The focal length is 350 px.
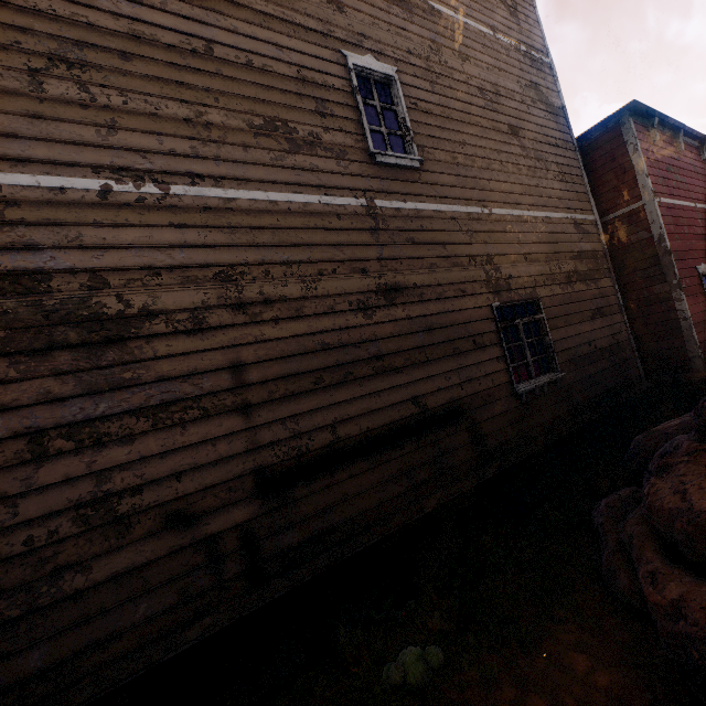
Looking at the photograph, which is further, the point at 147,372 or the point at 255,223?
the point at 255,223

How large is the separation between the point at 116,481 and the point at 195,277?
1.98 m

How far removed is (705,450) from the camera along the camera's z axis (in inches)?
144

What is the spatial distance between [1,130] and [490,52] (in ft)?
27.5

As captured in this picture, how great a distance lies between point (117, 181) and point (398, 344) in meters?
3.51

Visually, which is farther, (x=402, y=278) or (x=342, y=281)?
(x=402, y=278)

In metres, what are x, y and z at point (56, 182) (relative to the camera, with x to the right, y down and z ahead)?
(-2.60, -1.50, 3.10)

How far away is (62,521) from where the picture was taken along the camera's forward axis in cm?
275

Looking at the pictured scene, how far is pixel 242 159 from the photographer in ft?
13.2

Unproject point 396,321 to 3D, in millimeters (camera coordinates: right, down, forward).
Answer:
(592, -427, 4793)

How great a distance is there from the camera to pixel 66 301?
2992mm

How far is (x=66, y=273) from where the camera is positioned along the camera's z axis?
3041 mm

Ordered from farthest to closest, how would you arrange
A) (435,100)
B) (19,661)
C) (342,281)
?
(435,100)
(342,281)
(19,661)

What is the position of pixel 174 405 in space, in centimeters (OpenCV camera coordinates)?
(-166, 49, 328)

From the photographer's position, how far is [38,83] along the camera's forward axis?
125 inches

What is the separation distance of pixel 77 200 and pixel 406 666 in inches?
198

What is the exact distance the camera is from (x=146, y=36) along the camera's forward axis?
372cm

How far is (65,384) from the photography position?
2.90 m

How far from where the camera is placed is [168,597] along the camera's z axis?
300cm

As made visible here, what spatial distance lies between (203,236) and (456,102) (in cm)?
547

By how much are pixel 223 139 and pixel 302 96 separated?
4.71 feet

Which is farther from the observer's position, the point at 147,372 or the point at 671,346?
the point at 671,346

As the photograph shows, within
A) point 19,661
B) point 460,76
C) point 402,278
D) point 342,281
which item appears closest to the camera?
point 19,661
